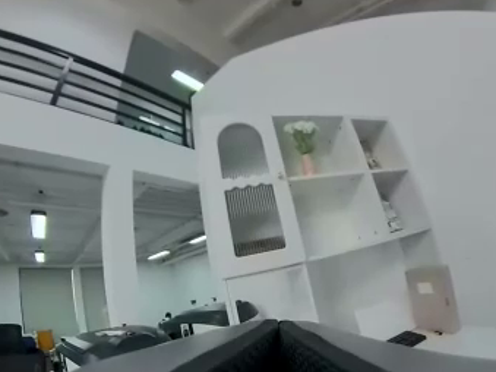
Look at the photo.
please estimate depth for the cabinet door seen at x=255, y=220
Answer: approx. 77.5 cm
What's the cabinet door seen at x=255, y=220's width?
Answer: approx. 31.8 cm
